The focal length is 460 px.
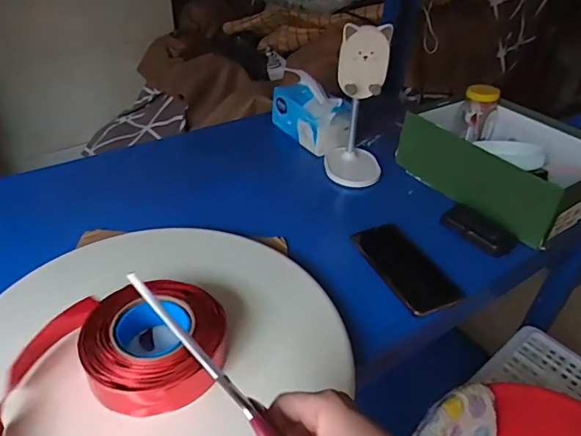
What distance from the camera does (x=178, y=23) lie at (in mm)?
1524

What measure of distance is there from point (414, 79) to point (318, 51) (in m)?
0.317

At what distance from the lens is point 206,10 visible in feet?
4.896

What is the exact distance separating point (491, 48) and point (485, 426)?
1.373 m

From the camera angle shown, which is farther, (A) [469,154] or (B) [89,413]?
(A) [469,154]

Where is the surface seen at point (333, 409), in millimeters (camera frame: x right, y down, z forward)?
(30, 135, 325)

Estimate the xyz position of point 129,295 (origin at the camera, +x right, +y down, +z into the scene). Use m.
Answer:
(-0.169, 0.081, 0.483)

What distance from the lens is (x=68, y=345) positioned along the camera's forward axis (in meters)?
0.458

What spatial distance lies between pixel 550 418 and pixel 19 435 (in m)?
0.630

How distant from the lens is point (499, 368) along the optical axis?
796 millimetres

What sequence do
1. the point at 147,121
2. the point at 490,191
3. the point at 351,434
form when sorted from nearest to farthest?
1. the point at 351,434
2. the point at 490,191
3. the point at 147,121

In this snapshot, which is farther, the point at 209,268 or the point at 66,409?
the point at 209,268

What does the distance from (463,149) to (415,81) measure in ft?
2.118

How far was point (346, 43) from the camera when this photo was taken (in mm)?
715

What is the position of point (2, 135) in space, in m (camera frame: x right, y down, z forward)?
(-0.914, -0.262, 1.456)

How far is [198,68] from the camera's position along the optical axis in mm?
1283

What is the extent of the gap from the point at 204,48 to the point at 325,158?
0.859 meters

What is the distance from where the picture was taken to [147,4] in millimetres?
1440

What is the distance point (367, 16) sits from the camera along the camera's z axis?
4.081 feet

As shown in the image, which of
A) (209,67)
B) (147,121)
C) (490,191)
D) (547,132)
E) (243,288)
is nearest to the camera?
(243,288)

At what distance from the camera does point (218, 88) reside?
1252mm

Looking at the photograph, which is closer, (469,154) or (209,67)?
(469,154)

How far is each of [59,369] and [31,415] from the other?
0.045 meters
